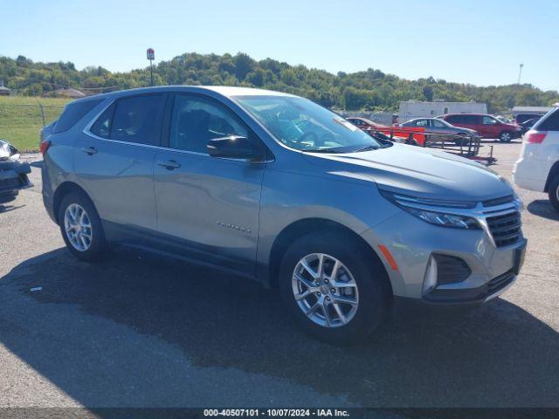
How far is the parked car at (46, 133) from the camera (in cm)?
574.8
